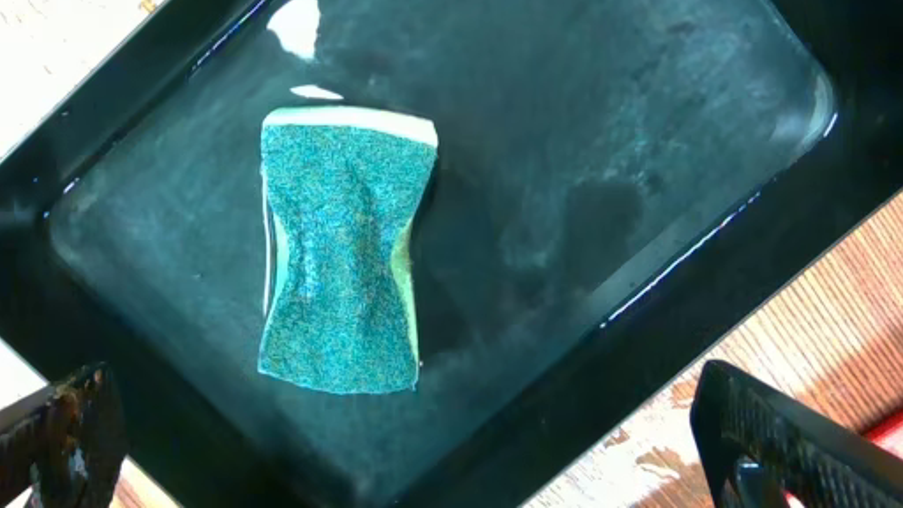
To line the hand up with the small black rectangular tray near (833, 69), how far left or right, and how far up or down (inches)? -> right: 6.0 inches / up: 0.9 inches
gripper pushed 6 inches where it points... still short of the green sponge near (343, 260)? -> no
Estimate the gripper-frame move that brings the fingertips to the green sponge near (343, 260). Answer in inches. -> left: 0.8 inches / down: 0.8 inches / forward: 2.9 inches
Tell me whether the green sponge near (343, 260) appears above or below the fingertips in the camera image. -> above
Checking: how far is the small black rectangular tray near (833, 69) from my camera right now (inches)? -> roughly 8.0 inches
